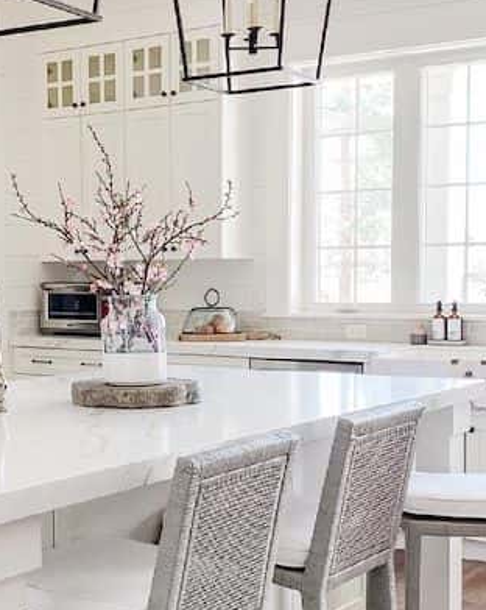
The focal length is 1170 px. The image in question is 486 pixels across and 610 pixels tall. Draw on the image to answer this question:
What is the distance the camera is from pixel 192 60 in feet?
20.7

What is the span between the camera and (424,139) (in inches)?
239

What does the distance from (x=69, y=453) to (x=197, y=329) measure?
3978 mm

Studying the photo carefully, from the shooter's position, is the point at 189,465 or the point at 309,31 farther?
the point at 309,31

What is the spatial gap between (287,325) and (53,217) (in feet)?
5.10

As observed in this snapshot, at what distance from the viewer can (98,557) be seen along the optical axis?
2437 mm

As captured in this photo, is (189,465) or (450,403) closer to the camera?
(189,465)

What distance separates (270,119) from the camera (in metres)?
6.30

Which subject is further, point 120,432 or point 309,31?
point 309,31

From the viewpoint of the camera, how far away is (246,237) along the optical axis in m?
6.36

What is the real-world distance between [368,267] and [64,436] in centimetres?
385

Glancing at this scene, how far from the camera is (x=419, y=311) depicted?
19.8 ft

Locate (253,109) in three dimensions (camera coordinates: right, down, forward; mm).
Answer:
(49, -1039, 6360)

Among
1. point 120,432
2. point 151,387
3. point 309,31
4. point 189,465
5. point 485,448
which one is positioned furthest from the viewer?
point 309,31

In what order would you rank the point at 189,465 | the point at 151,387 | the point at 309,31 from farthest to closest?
1. the point at 309,31
2. the point at 151,387
3. the point at 189,465

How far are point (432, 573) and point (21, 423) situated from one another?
1.73 meters

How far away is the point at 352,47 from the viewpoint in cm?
601

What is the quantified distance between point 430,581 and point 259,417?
4.30 ft

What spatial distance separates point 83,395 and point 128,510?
39 cm

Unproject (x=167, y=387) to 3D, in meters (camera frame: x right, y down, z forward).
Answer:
(-0.20, 0.22, 3.13)

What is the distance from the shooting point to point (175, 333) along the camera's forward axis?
262 inches

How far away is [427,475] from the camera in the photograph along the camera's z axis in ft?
11.5

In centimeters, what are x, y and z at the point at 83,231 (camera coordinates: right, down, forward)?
(-94, -43, 685)
